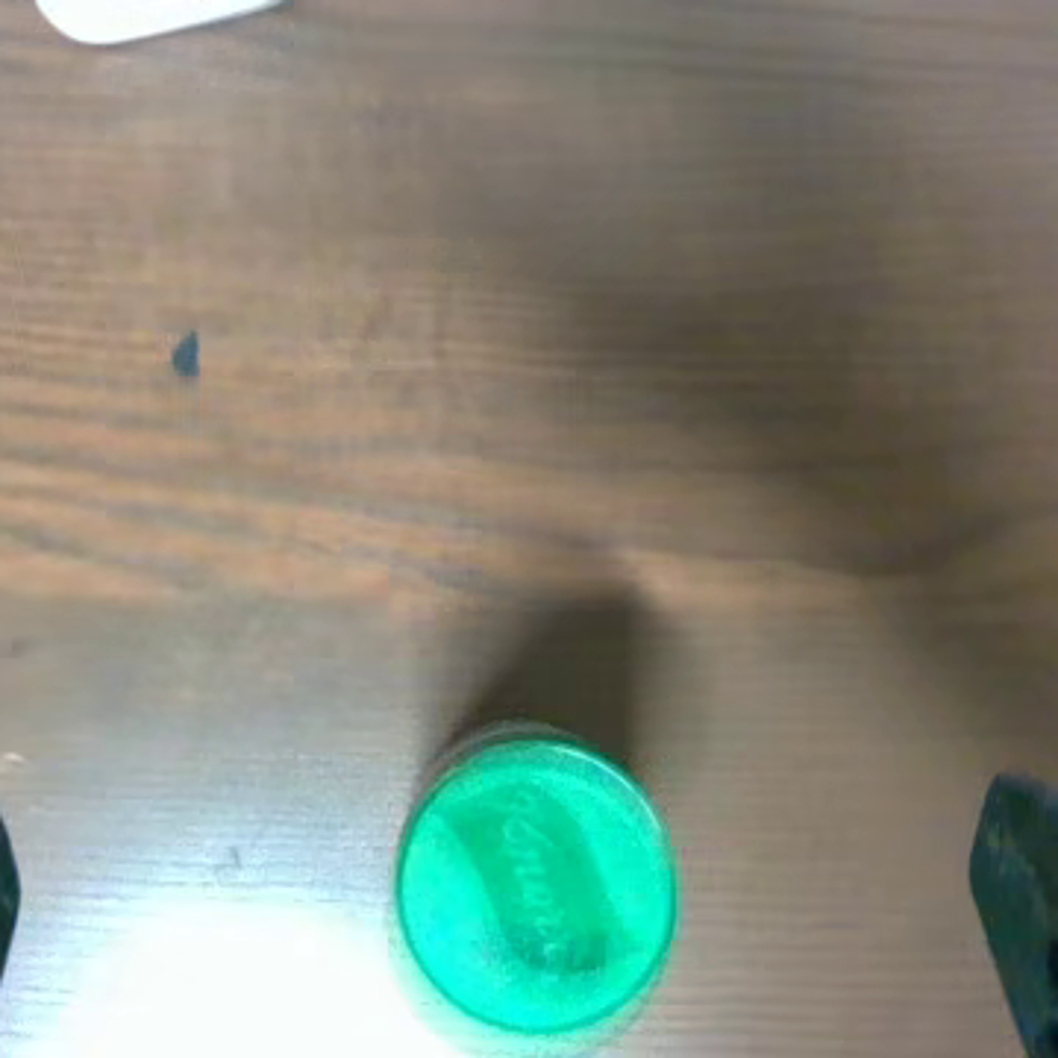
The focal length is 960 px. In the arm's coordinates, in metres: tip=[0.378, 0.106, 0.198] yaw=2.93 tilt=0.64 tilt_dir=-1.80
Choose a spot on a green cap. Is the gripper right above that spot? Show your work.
Green cap: at (536, 883)
Going straight down, the gripper lands at: (467, 796)
Offset right in the picture ≈ 0.014 m
Offset up in the picture ≈ -0.017 m
Picture right, in the arm's axes = (cos(yaw), sin(yaw)) = (cos(2.93), sin(2.93)) = (-0.978, 0.210)
Picture up, in the arm's axes = (-sin(yaw), cos(yaw)) = (-0.210, -0.978)
Move = offset right * picture right + offset up * picture up = 0.014 * (-0.978, 0.210) + (-0.017) * (-0.210, -0.978) = (-0.010, 0.020) m
Goal = tip + move = (0.378, 0.106) + (-0.010, 0.020) = (0.368, 0.126) m
Distance to move = sqrt((-0.010)^2 + 0.020^2) = 0.022 m
Lined up (within 0.02 m)? 0.022 >= 0.02, so no
